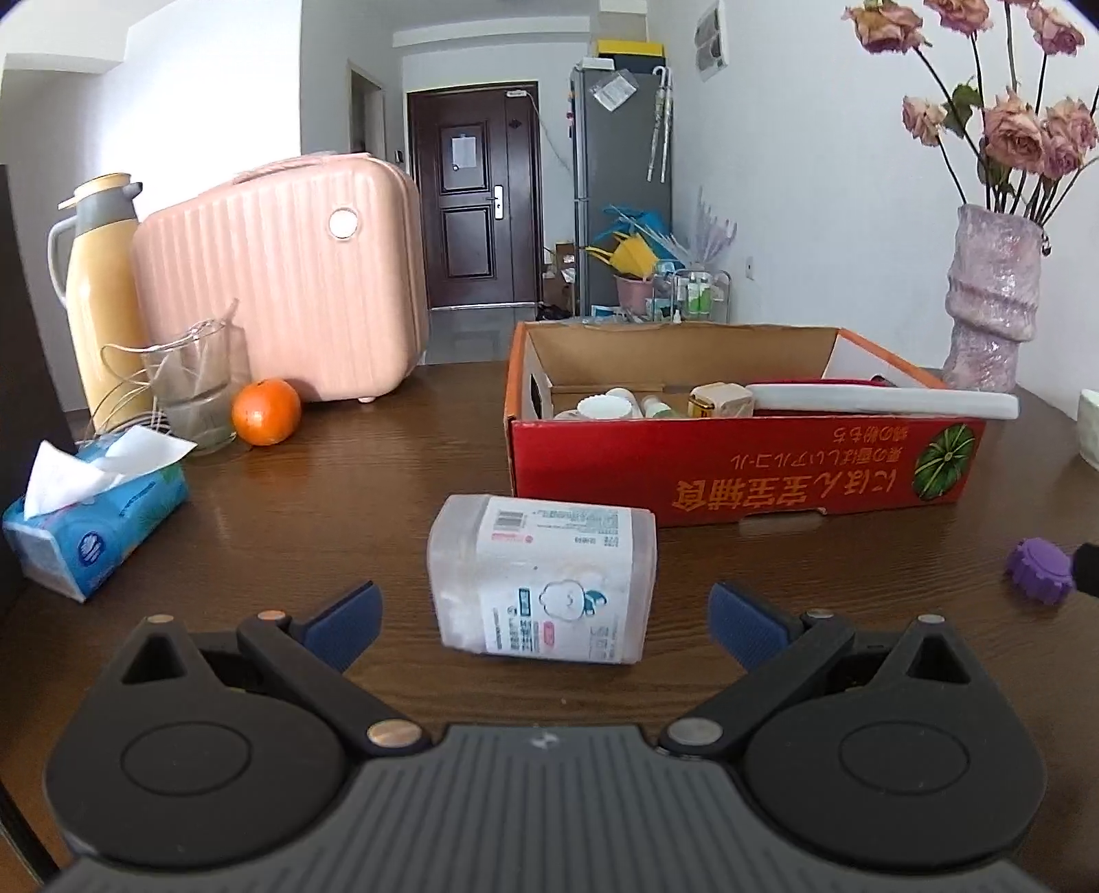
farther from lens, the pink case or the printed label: The pink case.
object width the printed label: 5.3 cm.
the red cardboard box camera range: 26.9 cm.
